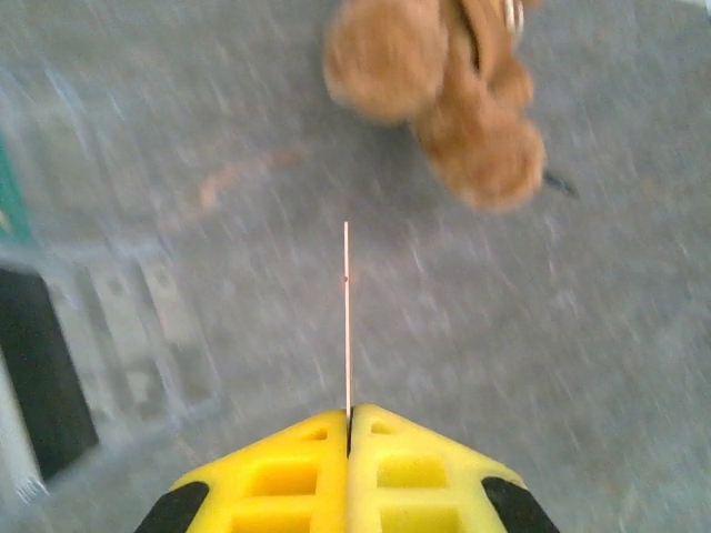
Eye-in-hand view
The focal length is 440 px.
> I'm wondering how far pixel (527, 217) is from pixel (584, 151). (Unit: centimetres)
~11.4 cm
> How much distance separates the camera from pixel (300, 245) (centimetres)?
~30.7 cm
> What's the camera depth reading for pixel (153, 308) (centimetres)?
~26.6 cm
